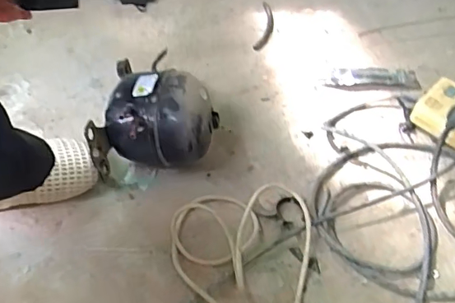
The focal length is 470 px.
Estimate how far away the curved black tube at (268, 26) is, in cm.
96.9
